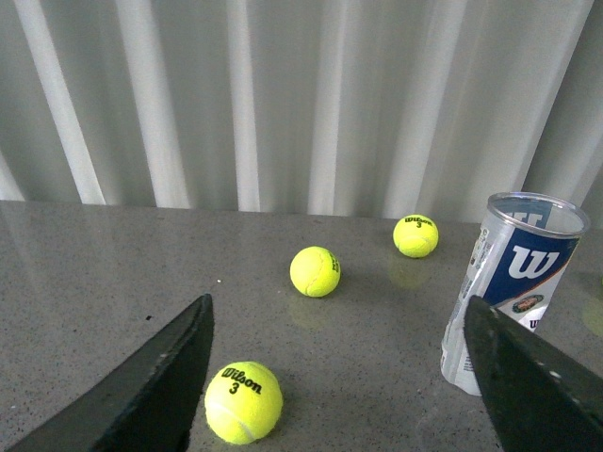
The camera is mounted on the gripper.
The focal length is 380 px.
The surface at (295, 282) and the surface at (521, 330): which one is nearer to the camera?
the surface at (521, 330)
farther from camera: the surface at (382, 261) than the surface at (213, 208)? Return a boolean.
false
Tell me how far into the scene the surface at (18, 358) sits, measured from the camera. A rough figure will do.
0.40 m
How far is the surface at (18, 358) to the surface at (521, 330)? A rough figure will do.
0.49 m
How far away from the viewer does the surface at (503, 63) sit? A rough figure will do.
0.58 m
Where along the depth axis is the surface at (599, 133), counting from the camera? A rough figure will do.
0.61 m
